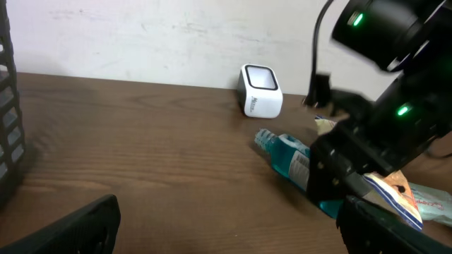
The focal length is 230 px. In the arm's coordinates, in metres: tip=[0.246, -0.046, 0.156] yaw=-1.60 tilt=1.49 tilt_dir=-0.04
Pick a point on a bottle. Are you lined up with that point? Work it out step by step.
Bottle: at (287, 151)
Going straight down, the gripper lands: below the image
Gap right in the image ≈ 0.113 m
Gap up in the image ≈ 0.213 m
Image right, in the arm's axes = (cos(yaw), sin(yaw)) = (cos(-1.60), sin(-1.60)) = (-0.029, -1.000)
Image up, in the arm's axes = (-sin(yaw), cos(yaw)) = (1.000, -0.029)
Move = gap right × image right + gap up × image up = 0.113 × (-0.029, -1.000) + 0.213 × (1.000, -0.029) = (0.210, -0.119) m
New position = tip + move = (0.246, -0.046) + (0.210, -0.119) = (0.456, -0.165) m
Distance to move = √(0.210² + (-0.119)²) = 0.241 m
Lined up (within 0.02 m)? 0.241 ≥ 0.02, so no
